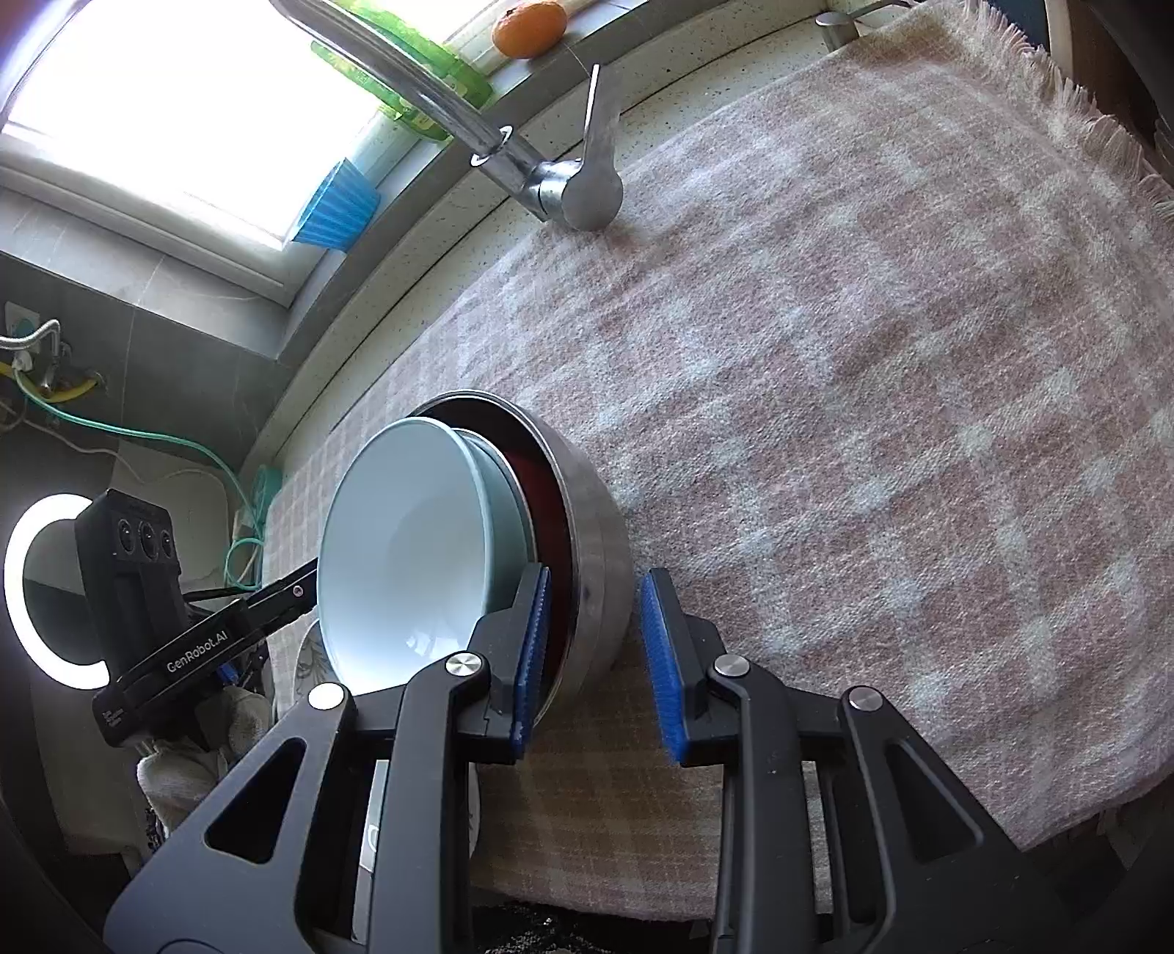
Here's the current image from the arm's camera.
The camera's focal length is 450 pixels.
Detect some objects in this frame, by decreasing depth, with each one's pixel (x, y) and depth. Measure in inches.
blue plastic cup: [340, 208]; 14.5 in
silver faucet: [585, 193]; 8.7 in
white bowl: [423, 537]; 6.1 in

